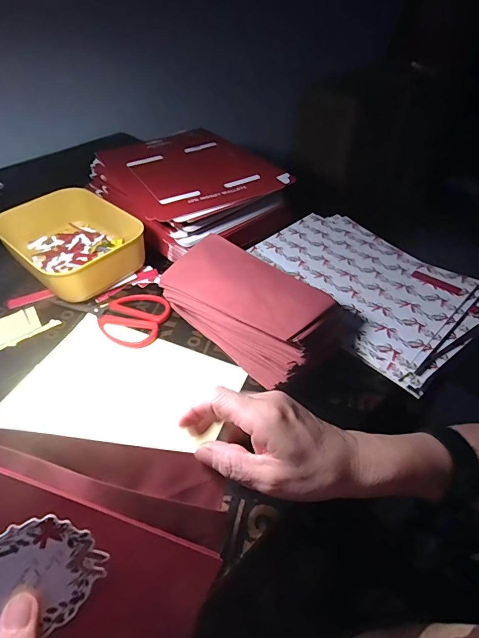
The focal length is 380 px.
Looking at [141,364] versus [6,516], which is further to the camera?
[141,364]

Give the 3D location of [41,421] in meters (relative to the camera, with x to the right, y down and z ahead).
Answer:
(-0.192, 0.100, 0.379)

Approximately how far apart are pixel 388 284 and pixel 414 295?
3.5cm

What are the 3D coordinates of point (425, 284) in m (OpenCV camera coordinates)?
(0.235, -0.043, 0.473)

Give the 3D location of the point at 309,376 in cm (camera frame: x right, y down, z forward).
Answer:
(7.5, 6.1, 40.5)

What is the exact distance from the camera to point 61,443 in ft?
0.807

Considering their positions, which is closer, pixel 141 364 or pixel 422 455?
pixel 422 455

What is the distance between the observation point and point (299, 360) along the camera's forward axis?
0.352 metres

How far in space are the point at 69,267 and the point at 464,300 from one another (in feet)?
1.661

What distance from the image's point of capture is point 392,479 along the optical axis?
0.896 feet

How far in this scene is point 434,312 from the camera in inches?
17.24

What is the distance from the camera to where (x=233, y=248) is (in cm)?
45.1

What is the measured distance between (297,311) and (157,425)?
0.186 metres

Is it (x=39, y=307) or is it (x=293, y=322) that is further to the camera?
(x=39, y=307)

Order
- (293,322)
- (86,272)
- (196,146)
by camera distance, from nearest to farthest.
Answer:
(293,322)
(86,272)
(196,146)

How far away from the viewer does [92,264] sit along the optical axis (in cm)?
47.1

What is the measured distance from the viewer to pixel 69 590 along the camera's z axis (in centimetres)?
23.3

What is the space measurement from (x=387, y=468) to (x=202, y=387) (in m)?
0.207

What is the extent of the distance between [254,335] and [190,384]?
100 mm

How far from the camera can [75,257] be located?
53.4cm

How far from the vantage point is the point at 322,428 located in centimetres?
28.0

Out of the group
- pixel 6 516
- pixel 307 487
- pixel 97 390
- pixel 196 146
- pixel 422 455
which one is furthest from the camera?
pixel 196 146

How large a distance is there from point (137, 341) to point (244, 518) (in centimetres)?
22.6
